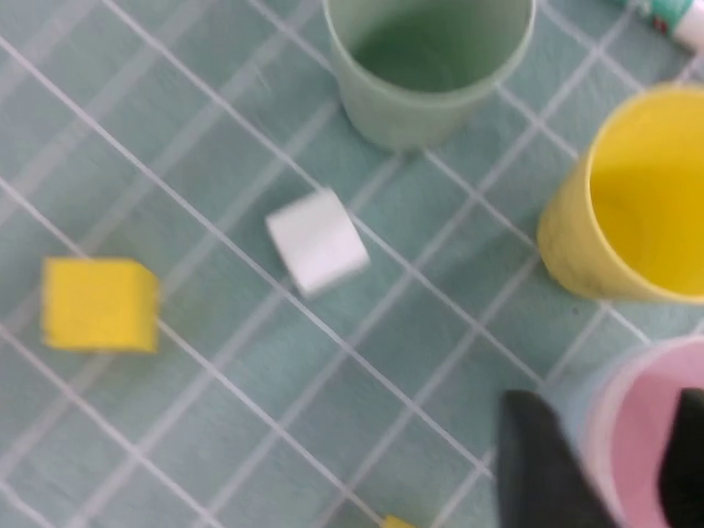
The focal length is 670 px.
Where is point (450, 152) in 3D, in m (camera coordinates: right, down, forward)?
(0.049, -0.062, 0.345)

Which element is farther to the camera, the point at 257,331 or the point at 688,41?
the point at 688,41

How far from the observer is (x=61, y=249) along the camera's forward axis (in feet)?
1.065

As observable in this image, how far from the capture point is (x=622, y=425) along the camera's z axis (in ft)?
0.696

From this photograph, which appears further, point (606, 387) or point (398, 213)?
point (398, 213)

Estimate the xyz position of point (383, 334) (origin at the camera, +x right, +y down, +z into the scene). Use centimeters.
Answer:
(1.4, 3.0, 32.4)

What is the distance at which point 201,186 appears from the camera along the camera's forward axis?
0.334 metres

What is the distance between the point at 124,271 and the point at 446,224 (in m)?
0.154

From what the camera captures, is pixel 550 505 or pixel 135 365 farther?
pixel 135 365

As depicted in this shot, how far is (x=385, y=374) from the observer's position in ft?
1.051

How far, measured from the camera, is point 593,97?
355 mm

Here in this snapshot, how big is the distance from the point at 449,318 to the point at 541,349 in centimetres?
4.7

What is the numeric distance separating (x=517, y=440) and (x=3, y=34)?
35.1 cm

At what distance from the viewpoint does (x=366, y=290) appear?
1.076 feet

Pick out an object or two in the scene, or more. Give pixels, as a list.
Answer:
- pink cup (660, 440)

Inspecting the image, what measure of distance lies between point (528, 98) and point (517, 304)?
0.360 ft

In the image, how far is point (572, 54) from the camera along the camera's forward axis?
359 mm

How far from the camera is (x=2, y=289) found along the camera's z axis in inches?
12.60
